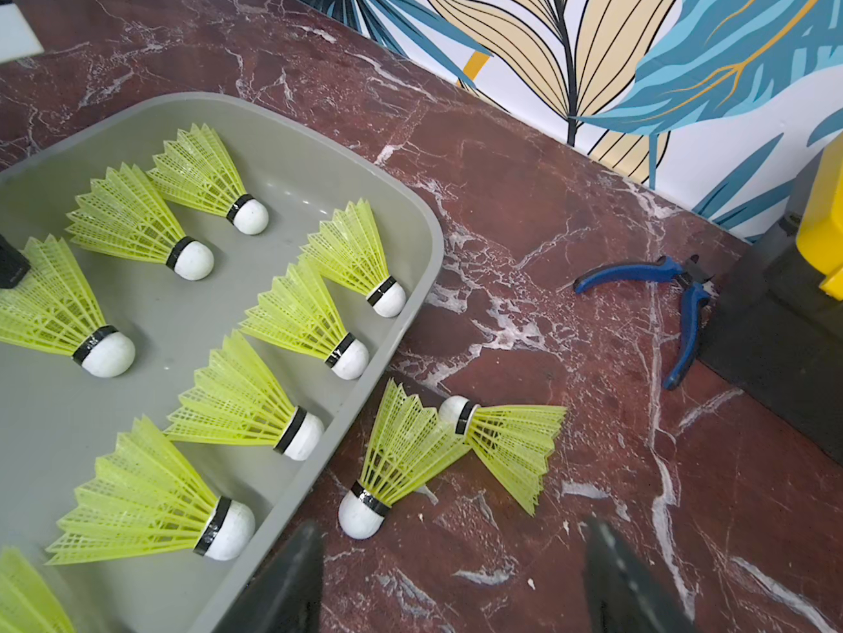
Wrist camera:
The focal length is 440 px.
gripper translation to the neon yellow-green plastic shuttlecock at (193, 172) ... left by 19.4 centimeters, then up by 2.0 centimeters, then forward by 26.1 centimeters
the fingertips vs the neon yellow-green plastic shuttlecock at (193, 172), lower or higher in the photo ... lower
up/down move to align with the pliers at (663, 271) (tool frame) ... down by 7.5 centimeters
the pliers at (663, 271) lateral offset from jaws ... right by 19.4 centimeters
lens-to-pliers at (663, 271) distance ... 40.6 centimeters
